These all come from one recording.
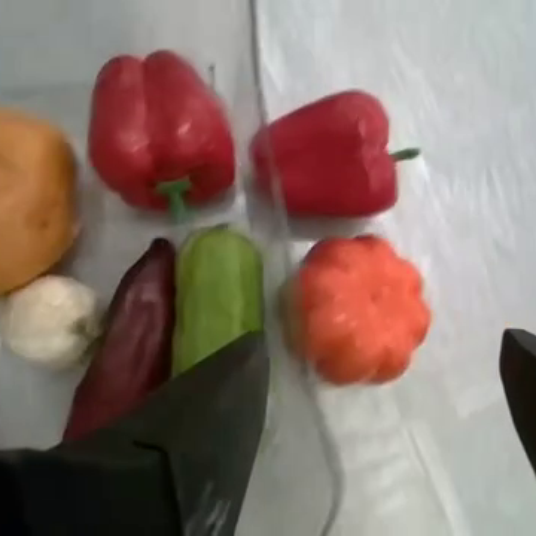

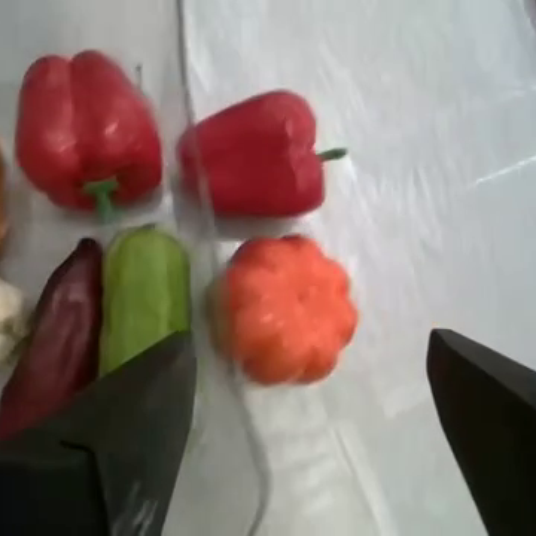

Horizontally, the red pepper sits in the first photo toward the left.
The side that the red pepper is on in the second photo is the left.
